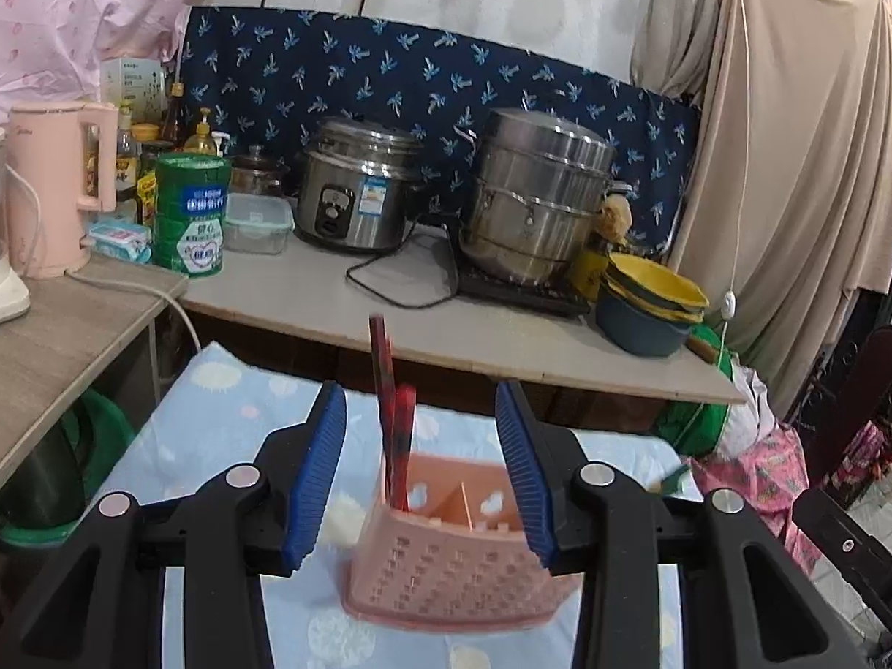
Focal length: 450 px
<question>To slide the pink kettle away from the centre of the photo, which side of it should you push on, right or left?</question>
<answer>Right.</answer>
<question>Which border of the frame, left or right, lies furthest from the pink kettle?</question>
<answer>Right.</answer>
